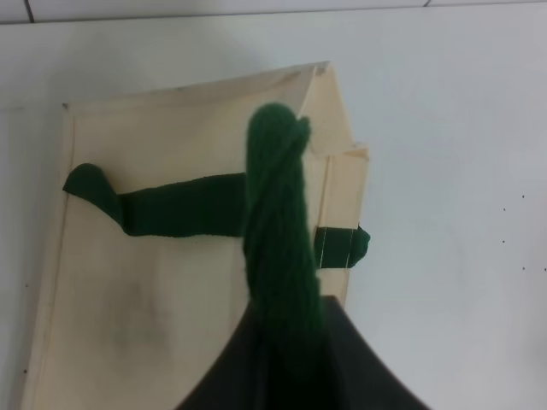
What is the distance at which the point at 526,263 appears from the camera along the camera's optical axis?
0.534m

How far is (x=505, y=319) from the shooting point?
20.19 inches

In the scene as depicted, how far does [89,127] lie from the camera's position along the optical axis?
1.386 feet

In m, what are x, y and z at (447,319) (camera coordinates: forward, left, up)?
(0.494, -0.157, -0.104)

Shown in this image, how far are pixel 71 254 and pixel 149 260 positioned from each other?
0.198 ft

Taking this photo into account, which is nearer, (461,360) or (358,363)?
(358,363)

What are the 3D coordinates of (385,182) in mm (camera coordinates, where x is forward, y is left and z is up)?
(504, -101, 25)

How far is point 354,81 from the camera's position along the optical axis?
0.518 m

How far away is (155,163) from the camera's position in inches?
16.05

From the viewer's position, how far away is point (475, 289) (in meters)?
0.510

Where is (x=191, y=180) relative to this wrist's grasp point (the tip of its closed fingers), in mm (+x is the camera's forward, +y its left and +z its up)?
(267, 69, 51)

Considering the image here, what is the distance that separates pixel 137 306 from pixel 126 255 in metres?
0.039

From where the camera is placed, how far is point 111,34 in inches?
18.03

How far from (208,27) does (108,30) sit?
8.7 cm

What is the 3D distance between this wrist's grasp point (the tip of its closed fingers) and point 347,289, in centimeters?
35.0

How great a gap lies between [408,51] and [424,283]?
0.237 m

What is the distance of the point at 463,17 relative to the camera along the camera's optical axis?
574 mm

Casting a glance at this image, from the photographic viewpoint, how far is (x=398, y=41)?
1.781ft

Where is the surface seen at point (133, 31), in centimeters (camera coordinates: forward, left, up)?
(46.4, 12.9, 15.6)

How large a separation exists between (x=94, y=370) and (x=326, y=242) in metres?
0.206

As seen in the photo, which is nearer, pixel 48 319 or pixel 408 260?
pixel 48 319

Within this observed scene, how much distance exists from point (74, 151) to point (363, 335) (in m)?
0.289

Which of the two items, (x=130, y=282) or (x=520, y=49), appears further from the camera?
(x=520, y=49)

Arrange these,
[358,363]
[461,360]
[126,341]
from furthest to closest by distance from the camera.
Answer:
[461,360] → [126,341] → [358,363]

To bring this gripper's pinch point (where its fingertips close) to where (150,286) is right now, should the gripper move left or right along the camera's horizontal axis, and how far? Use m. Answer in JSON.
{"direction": "left", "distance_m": 0.101}

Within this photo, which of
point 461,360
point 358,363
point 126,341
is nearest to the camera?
point 358,363

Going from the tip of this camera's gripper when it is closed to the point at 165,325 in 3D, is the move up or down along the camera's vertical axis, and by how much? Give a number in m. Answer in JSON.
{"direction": "down", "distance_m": 0.058}
